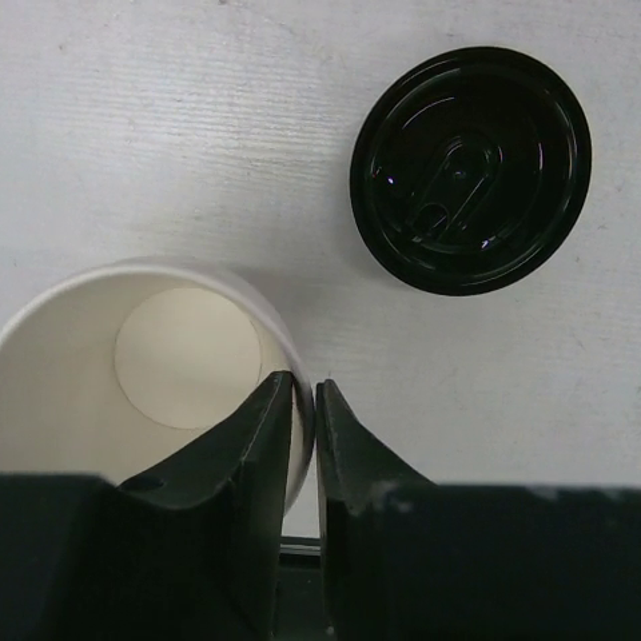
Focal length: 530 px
<question>Would pushing the black lid toward the gripper mean moving it leftward in the camera's view?</question>
<answer>yes</answer>
<question>To reach the black lid starting at the paper cup, which would be the wrong way to move in the image, right or left?</question>
<answer>left</answer>
<question>Splitting the photo into two halves along a vertical line through the gripper, is the paper cup found in the right or left part?</question>
<answer>left</answer>
